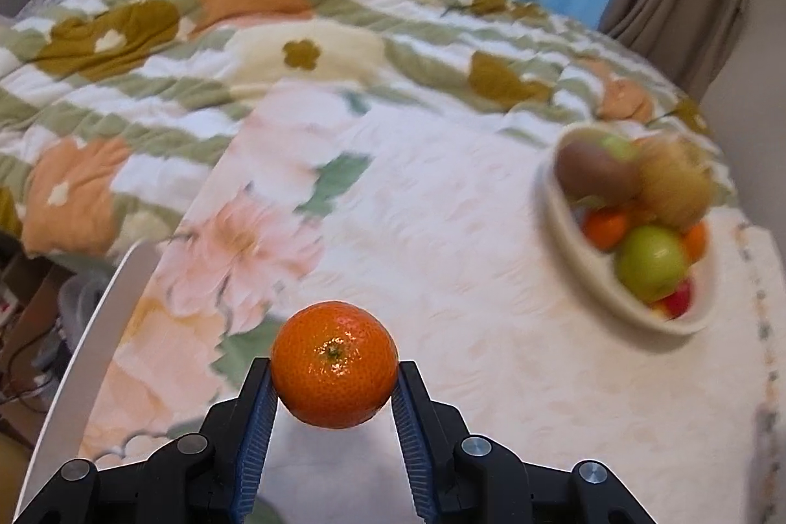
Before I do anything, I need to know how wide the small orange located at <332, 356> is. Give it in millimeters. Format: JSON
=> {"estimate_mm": 36}
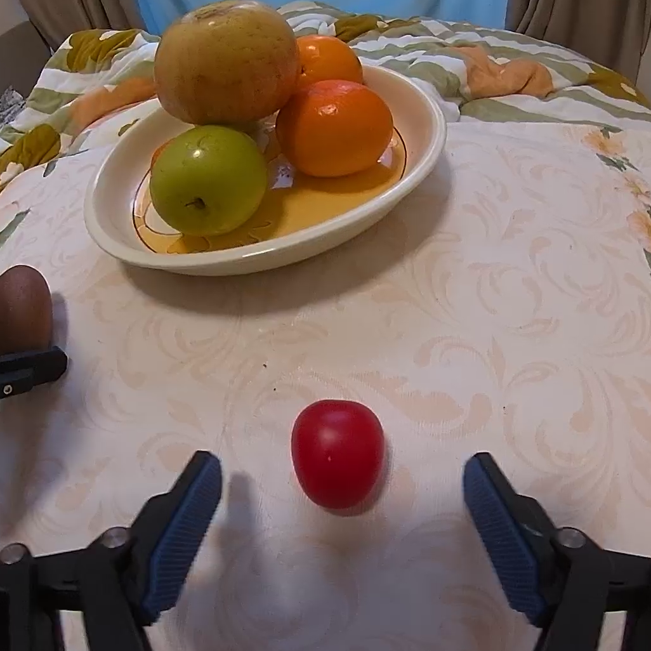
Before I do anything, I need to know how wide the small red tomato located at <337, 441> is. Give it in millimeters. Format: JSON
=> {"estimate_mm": 28}
